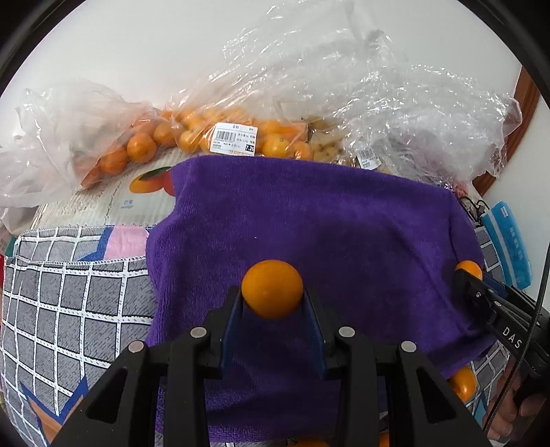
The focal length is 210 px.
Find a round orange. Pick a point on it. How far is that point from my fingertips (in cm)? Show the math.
Where the fingertips would meet: at (271, 294), depth ≈ 13.1 cm
Round orange: at (272, 286), depth ≈ 10.2 cm
Ahead = object depth - fingertip depth = 10.2 - 13.1 = -2.9 cm
Right of the fingertips ≈ 0.0 cm
Down from the fingertips ≈ -1.2 cm
Total distance = √(ahead² + right² + down²) = √((-2.9)² + 0.0² + (-1.2)²) = 3.1 cm
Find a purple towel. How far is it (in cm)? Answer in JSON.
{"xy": [378, 244], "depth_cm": 18.8}
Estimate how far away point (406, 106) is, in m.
0.168
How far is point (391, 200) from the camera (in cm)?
21.2
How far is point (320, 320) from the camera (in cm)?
8.1
